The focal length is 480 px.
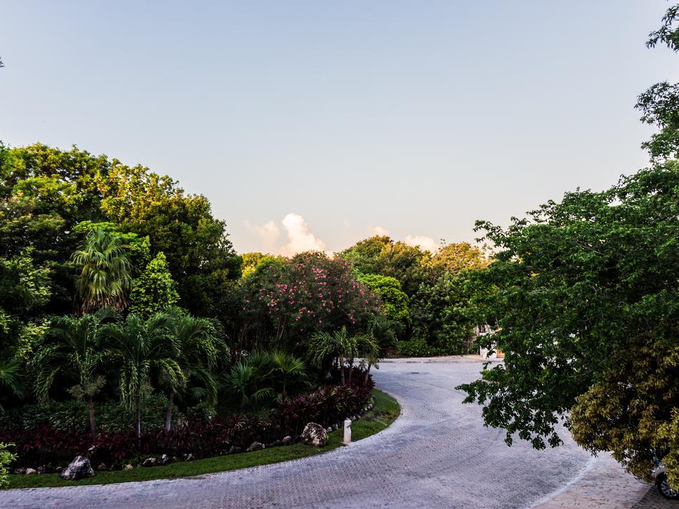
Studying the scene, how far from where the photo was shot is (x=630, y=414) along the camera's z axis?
305 inches

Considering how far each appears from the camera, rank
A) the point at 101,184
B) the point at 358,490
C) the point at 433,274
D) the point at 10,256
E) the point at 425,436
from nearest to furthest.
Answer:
the point at 358,490 < the point at 425,436 < the point at 10,256 < the point at 101,184 < the point at 433,274

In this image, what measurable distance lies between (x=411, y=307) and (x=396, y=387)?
17.9 meters

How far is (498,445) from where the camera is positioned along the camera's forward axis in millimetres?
14637

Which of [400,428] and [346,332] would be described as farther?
[346,332]

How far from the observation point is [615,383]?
26.2 ft

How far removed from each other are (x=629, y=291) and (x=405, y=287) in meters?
36.5

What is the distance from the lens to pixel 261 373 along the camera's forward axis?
19402 millimetres

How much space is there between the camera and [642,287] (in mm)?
8071

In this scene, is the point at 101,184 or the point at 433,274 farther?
the point at 433,274

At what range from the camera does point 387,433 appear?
632 inches

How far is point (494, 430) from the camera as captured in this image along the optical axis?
16224 millimetres

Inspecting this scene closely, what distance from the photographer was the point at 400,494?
34.7 feet

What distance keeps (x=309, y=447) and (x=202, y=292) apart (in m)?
13.0

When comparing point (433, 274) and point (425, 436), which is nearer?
point (425, 436)

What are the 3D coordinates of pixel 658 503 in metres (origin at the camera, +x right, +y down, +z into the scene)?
(6.63, 5.17, 10.13)

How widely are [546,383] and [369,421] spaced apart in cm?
965

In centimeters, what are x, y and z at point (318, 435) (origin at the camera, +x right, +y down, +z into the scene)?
(-62, 530, 1433)

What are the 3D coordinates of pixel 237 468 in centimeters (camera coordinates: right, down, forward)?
(-255, 534, 1223)

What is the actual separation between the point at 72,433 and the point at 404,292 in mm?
32262

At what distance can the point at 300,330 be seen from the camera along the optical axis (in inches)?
860

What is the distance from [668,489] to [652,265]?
5791mm

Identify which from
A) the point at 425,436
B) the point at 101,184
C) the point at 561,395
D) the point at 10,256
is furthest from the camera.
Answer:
the point at 101,184
